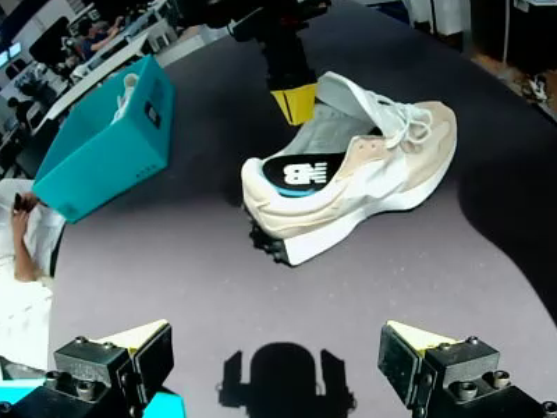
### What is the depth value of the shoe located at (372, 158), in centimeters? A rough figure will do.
27 centimeters

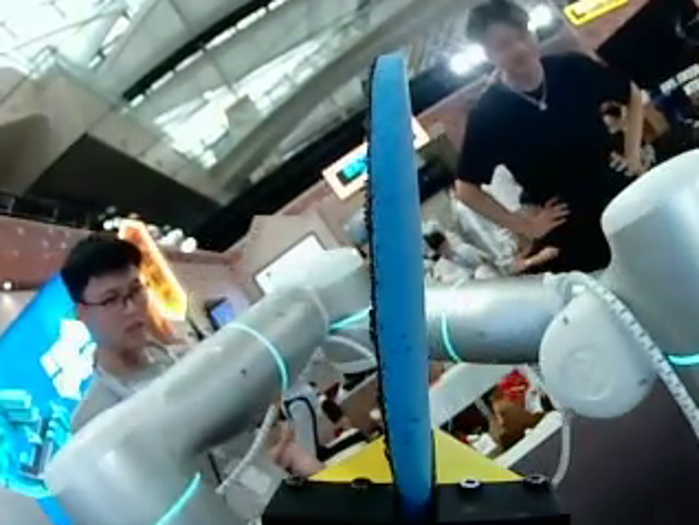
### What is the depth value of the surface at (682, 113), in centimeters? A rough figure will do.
379 centimeters

